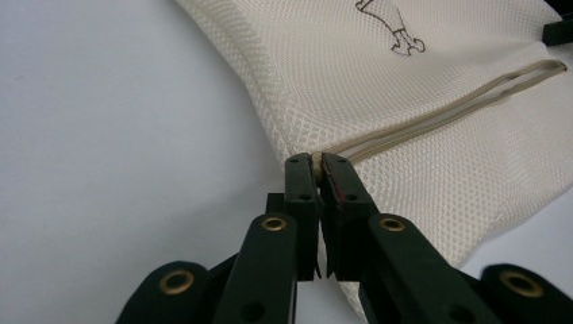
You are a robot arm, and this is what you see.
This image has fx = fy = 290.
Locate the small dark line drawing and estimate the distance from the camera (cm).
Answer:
column 391, row 23, 26cm
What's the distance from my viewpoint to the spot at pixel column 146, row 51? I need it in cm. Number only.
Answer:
19
